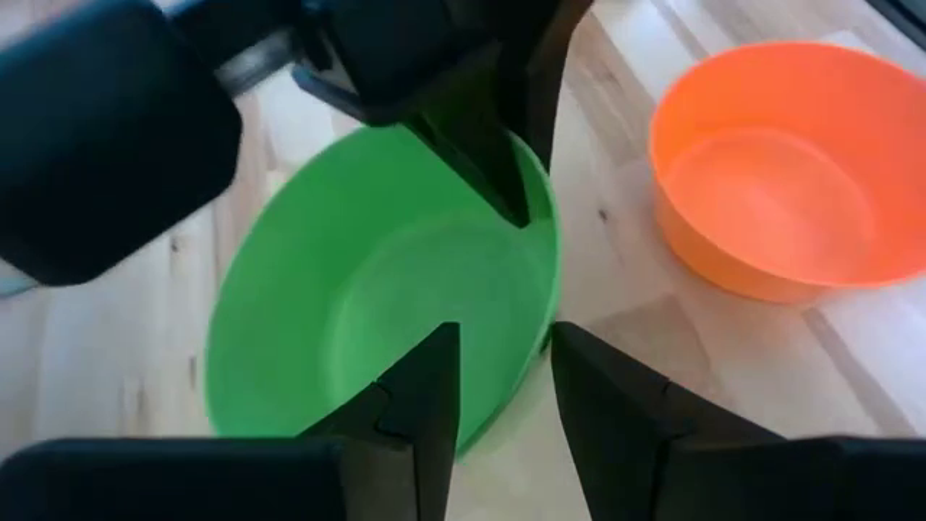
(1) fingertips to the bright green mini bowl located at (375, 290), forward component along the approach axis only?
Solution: about 7.0 centimeters
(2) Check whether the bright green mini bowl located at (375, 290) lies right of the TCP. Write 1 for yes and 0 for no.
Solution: 0
